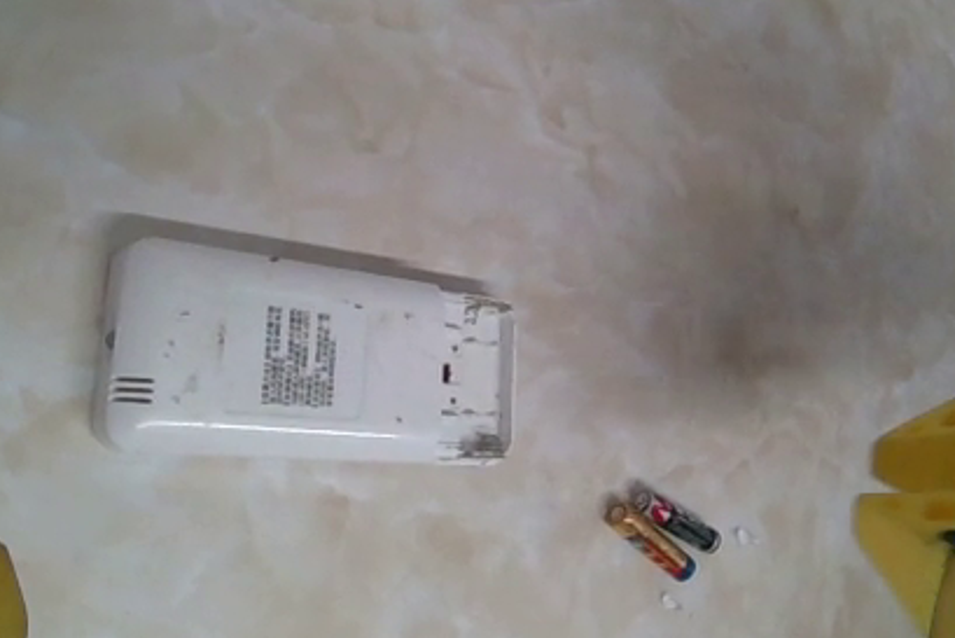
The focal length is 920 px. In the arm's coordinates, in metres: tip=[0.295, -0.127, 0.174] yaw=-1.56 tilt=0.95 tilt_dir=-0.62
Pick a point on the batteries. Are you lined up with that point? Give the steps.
Batteries: pixel (652, 541)
Where the gripper would land, going straight down: (38, 536)
Gap right in the picture ~ 0.205 m
Gap up in the picture ~ -0.004 m
Picture right, in the arm's axes = (cos(yaw), sin(yaw)) = (cos(-1.56), sin(-1.56)) = (0.011, -1.000)
Picture up, in the arm's axes = (-sin(yaw), cos(yaw)) = (1.000, 0.011)
Move = gap right * picture right + gap up * picture up = 0.205 * (0.011, -1.000) + (-0.004) * (1.000, 0.011) = (-0.002, -0.205) m
New position = tip + move = (0.295, -0.127) + (-0.002, -0.205) = (0.293, -0.332) m
Length of the move = sqrt((-0.002)**2 + (-0.205)**2) = 0.205 m
Lined up (within 0.02 m)? 0.205 >= 0.02, so no
